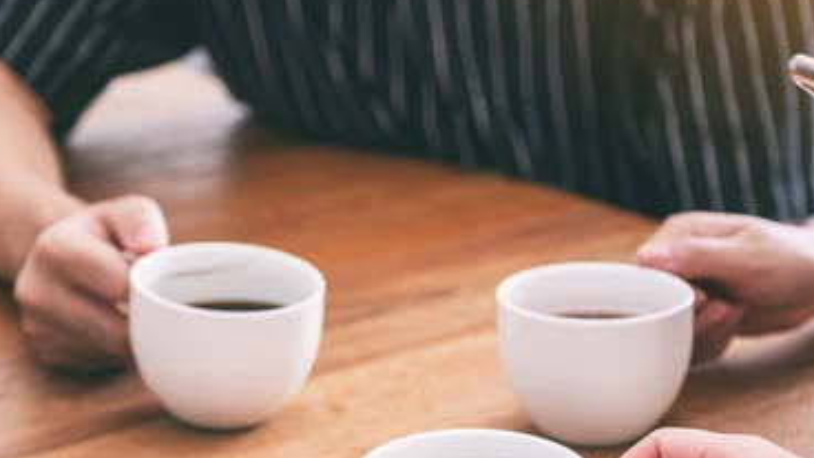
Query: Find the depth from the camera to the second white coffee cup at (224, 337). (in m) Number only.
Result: 1.14
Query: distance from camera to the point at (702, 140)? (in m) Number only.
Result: 1.60
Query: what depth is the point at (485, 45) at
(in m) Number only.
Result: 1.60
